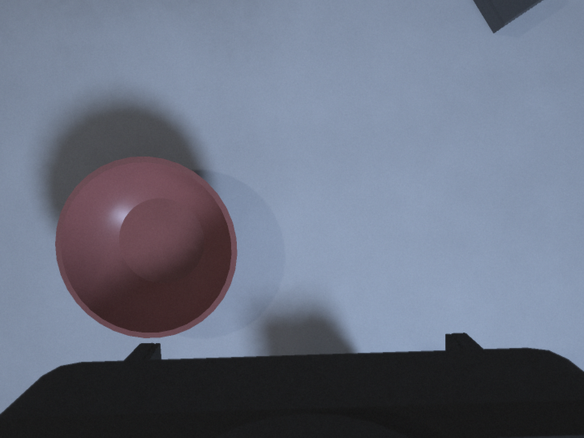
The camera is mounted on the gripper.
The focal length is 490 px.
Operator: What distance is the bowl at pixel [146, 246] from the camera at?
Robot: about 28 cm
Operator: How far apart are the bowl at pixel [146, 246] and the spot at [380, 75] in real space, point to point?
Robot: about 17 cm
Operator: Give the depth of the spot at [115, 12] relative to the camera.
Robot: about 27 cm
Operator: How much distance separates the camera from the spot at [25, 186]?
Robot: about 29 cm
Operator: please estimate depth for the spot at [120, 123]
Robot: about 28 cm
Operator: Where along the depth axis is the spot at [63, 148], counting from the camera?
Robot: about 28 cm
